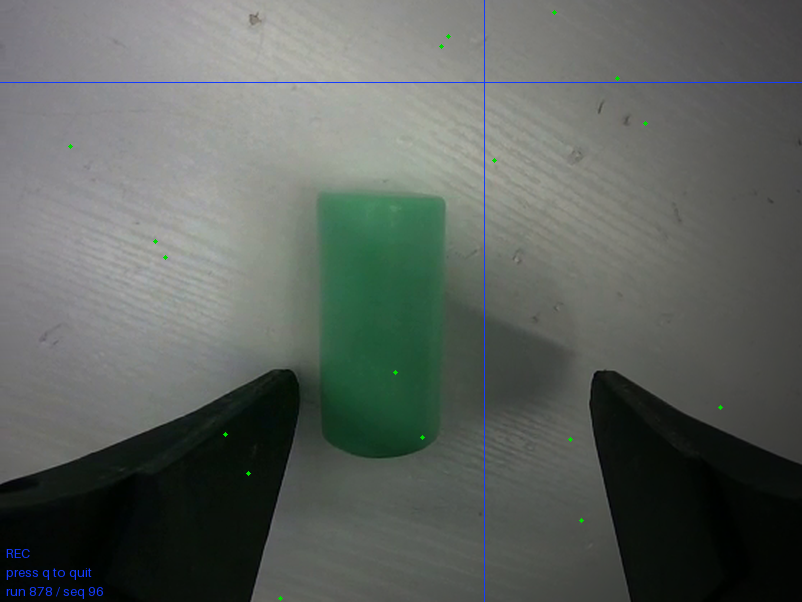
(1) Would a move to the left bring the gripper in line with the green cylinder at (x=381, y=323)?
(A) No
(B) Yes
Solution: (B) Yes
